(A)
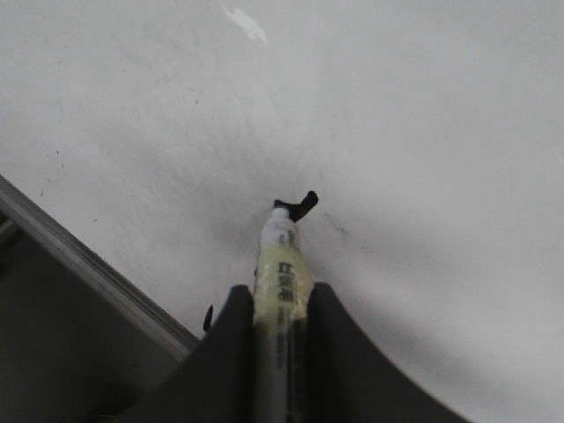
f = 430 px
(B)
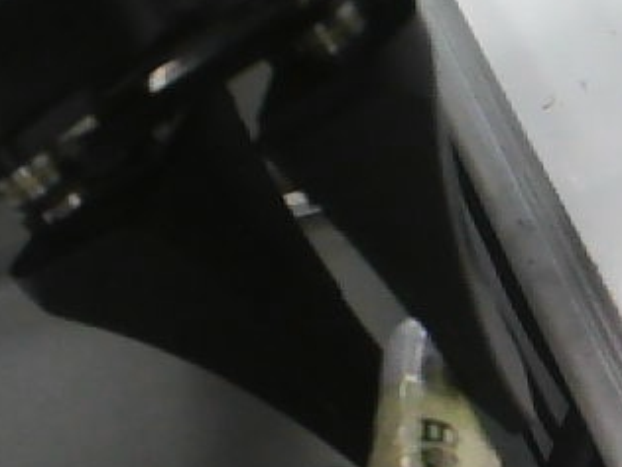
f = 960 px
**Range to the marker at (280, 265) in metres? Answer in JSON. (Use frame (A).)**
{"estimate_m": 0.117}

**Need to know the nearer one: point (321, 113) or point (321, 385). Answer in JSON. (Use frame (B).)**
{"estimate": "point (321, 113)"}

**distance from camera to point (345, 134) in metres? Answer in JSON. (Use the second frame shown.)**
{"estimate_m": 0.126}

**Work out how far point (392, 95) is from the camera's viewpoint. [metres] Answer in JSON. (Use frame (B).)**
{"estimate_m": 0.125}

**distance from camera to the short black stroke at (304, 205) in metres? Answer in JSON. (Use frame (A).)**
{"estimate_m": 0.191}

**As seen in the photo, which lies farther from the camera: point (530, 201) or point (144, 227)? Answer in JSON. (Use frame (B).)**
{"estimate": "point (530, 201)"}

